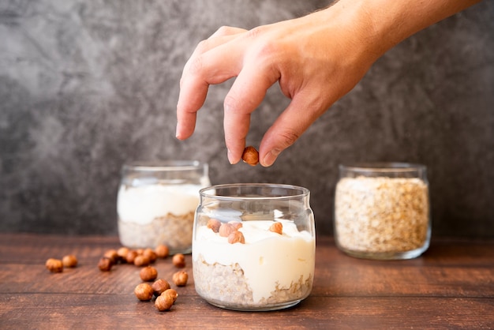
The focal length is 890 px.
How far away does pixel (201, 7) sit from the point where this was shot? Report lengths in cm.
87.7

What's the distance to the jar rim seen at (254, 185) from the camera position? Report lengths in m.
0.687

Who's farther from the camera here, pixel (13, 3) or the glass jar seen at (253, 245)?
pixel (13, 3)

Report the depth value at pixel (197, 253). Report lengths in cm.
64.4

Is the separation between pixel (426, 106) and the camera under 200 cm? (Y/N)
Y

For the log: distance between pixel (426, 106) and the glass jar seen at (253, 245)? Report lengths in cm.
33.2

